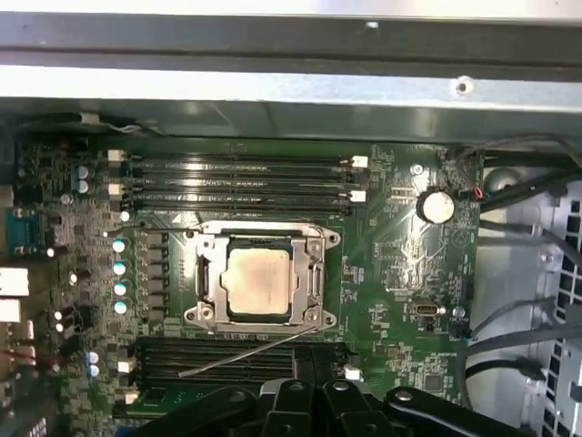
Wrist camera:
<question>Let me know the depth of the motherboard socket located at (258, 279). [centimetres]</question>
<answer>23.6 cm</answer>
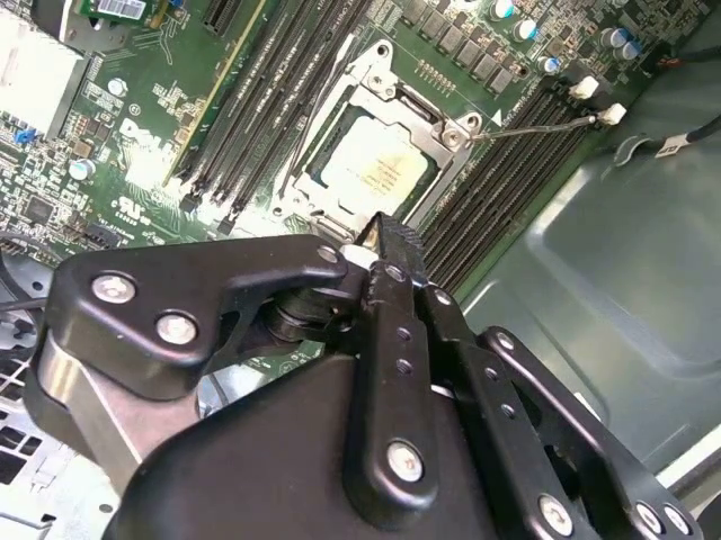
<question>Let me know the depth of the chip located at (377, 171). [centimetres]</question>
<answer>22.6 cm</answer>
